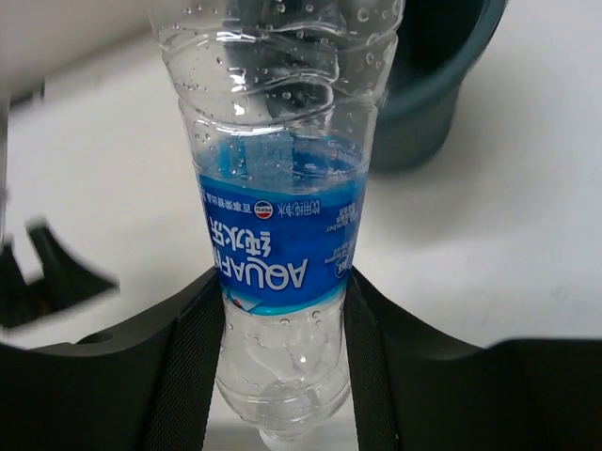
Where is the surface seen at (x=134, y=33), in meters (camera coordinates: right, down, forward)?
(-0.322, -0.384, 0.706)

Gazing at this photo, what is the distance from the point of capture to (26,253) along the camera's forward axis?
2.402 feet

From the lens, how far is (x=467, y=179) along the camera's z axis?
468 millimetres

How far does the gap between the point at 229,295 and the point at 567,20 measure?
571 mm

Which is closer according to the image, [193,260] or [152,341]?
[152,341]

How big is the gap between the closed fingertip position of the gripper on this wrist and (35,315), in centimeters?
36.2

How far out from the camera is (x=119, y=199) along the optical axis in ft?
2.178

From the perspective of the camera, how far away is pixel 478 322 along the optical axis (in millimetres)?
439

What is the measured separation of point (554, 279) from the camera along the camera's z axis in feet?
1.374

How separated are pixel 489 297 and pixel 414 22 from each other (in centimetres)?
32.8

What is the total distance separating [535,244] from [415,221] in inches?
5.53

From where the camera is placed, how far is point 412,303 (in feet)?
1.532

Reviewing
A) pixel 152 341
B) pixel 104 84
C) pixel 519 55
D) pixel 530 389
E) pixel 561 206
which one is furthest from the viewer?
pixel 104 84

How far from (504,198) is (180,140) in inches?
20.10

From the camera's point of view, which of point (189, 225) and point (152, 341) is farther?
point (189, 225)

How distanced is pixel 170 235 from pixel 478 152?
479mm

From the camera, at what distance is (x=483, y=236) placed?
0.452 m

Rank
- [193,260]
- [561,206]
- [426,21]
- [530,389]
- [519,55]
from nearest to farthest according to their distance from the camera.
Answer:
1. [530,389]
2. [426,21]
3. [561,206]
4. [519,55]
5. [193,260]

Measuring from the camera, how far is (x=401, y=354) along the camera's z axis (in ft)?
0.209

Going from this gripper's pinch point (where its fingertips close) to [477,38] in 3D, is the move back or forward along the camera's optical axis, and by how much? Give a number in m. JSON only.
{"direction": "forward", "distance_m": 0.101}

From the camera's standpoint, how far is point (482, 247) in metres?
0.450

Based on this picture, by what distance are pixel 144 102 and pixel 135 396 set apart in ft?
2.385

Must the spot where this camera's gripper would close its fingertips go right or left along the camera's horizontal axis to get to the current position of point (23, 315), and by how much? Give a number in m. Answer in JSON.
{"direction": "left", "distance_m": 0.280}

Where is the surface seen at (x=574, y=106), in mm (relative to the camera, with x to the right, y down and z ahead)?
(330, -151, 440)

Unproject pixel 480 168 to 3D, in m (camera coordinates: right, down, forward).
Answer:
(0.227, -0.080, 0.465)

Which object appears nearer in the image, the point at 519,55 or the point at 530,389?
the point at 530,389

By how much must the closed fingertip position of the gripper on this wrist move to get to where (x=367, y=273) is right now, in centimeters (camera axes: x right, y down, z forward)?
(9.4, 4.1, 34.4)
